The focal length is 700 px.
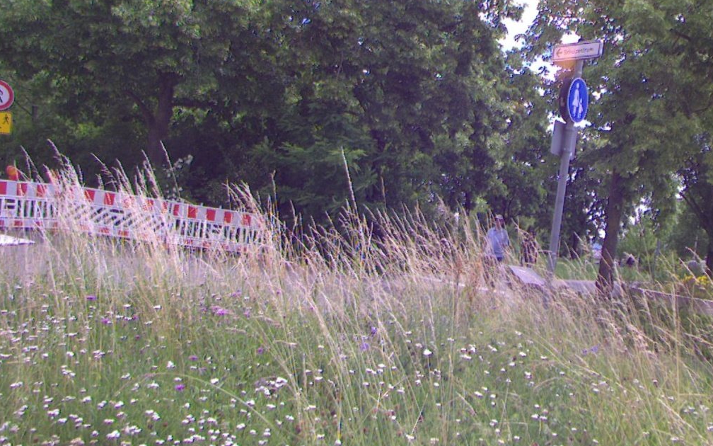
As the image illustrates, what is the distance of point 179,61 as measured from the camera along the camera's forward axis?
16160 mm

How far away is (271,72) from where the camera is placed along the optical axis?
17.9 metres

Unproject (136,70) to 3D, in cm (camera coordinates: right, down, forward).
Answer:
(-493, -336, 1696)

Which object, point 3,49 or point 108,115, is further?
point 108,115

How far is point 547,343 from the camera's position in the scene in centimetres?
549

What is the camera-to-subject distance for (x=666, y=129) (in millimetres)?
9650

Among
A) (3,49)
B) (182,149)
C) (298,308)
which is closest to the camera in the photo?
(298,308)

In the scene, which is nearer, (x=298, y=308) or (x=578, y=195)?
(x=298, y=308)

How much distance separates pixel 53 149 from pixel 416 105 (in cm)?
985

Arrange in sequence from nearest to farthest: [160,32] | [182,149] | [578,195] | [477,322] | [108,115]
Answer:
[477,322] → [160,32] → [182,149] → [108,115] → [578,195]

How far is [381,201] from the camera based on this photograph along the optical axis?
18.8 metres

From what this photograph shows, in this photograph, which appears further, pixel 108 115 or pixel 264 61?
pixel 108 115

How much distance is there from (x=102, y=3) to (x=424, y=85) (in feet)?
29.6

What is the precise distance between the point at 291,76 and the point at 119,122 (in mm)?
7201

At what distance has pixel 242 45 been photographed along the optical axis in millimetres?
18008

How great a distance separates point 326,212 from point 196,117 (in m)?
7.21

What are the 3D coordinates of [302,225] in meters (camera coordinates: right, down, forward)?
(-1.23, 0.06, 16.86)

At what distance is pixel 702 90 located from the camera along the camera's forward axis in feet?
42.6

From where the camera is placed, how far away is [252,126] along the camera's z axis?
828 inches

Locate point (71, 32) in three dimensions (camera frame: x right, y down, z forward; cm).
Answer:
(-641, -419, 1715)

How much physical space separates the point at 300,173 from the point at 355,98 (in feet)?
11.2

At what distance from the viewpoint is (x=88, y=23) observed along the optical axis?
17.1m

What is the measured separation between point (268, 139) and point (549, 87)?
7.23 m
